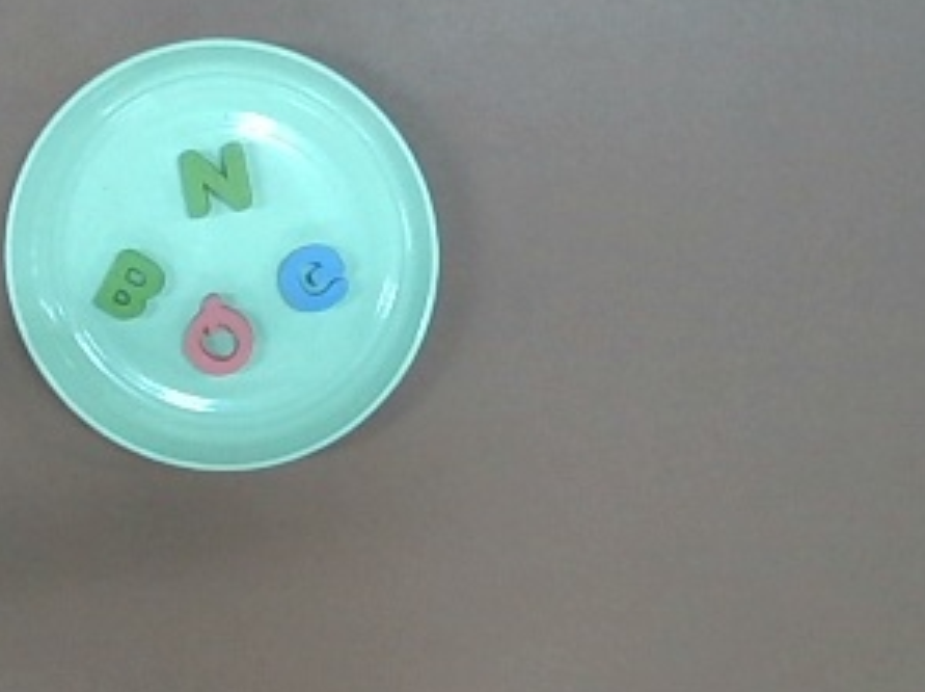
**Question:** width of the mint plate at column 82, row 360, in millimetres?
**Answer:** 199

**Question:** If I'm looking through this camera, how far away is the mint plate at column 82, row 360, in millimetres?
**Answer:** 568

